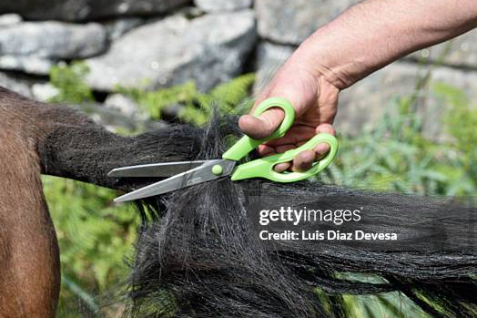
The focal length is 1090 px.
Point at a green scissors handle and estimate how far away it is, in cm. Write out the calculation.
Position in the image: (277, 159)
Edge pixels: (223, 158), (337, 140)
Size in the image = sqrt((337 - 223)^2 + (158 - 140)^2) = 115 px
Real size: about 10.4 cm
Depth = focal length * real size / size in the image = 1090 * 10.4 / 115 = 98.6 cm
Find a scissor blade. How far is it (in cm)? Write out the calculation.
Position in the image: (181, 180)
Edge pixels: (114, 200), (234, 163)
Size in the image = sqrt((234 - 114)^2 + (200 - 163)^2) = 126 px
Real size: about 11.4 cm
Depth = focal length * real size / size in the image = 1090 * 11.4 / 126 = 98.6 cm
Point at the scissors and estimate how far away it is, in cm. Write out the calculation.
Position in the image: (229, 161)
Edge pixels: (115, 200), (335, 138)
Size in the image = sqrt((335 - 115)^2 + (200 - 138)^2) = 229 px
Real size: about 20.7 cm
Depth = focal length * real size / size in the image = 1090 * 20.7 / 229 = 98.5 cm
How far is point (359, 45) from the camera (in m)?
1.01
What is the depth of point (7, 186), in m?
0.95
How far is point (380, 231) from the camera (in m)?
0.97
